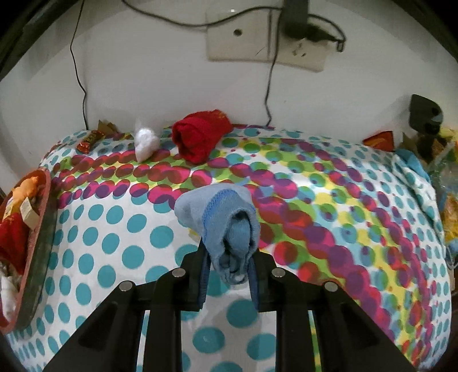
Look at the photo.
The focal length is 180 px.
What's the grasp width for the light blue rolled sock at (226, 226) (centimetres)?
Roughly 3.4 cm
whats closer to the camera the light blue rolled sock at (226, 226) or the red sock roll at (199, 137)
The light blue rolled sock
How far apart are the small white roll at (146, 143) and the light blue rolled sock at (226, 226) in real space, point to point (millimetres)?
Roughly 196 mm
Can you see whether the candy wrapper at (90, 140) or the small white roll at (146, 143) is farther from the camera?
The candy wrapper
